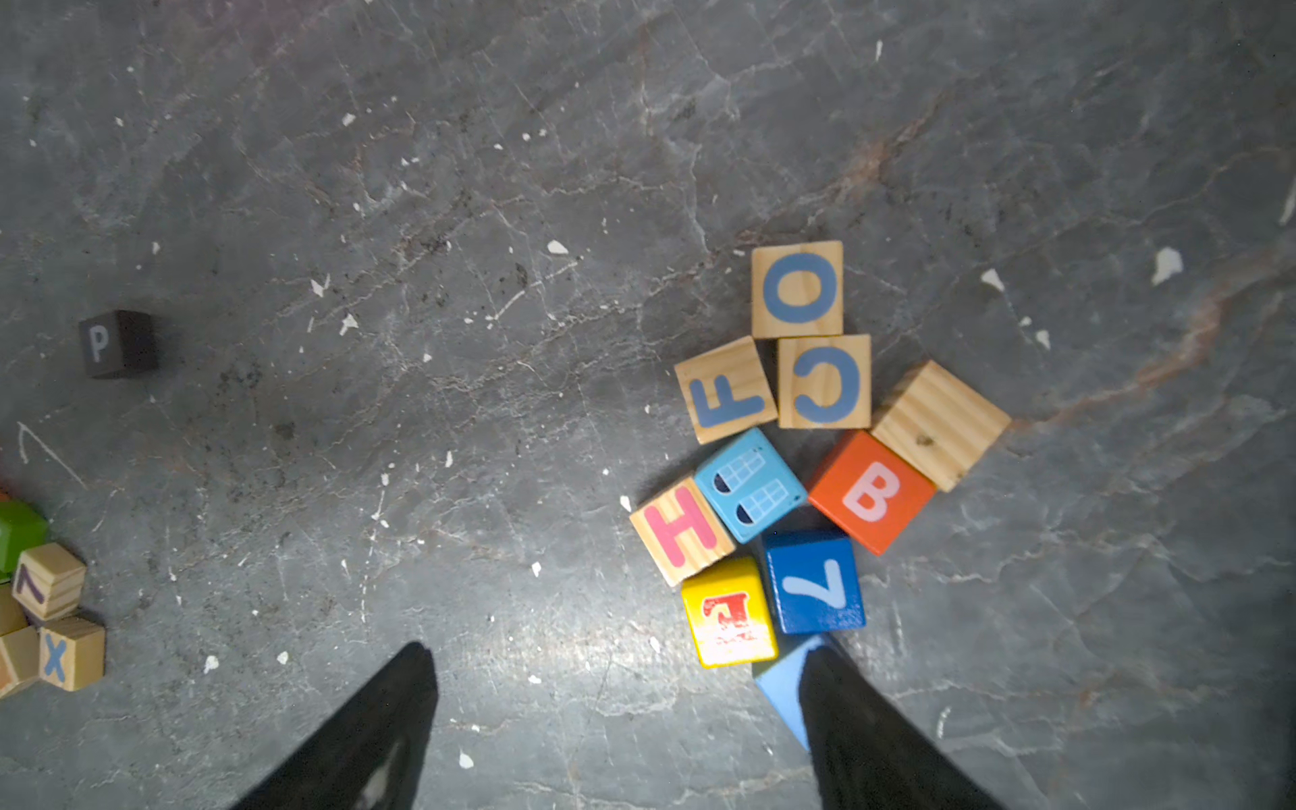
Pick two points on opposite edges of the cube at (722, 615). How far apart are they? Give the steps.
Actual size ≈ 2.9 cm
Edge pixels: (690, 624), (767, 604)
Size in the image = √((767 - 690)² + (624 - 604)²) = 80 px
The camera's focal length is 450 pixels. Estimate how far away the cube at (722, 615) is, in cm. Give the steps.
Depth = focal length · actual size / size in the image = 450 · 2.9 / 80 = 16.3 cm
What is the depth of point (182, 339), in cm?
24.7
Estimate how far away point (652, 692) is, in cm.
19.3
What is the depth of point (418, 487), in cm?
21.5
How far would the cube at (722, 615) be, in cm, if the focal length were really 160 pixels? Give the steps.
Depth = focal length · actual size / size in the image = 160 · 2.9 / 80 = 5.8 cm
